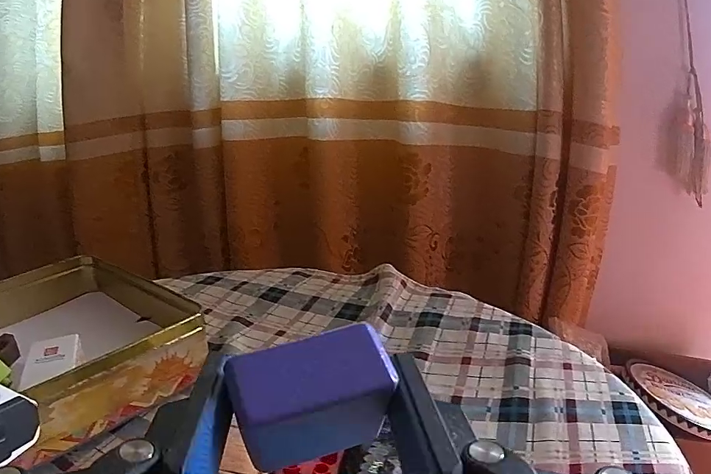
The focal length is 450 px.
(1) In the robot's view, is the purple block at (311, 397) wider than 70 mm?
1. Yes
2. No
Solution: 2. No
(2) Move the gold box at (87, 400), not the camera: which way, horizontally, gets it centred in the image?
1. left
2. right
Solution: 2. right
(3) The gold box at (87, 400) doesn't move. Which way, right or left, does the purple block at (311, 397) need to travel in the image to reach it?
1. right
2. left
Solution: 2. left
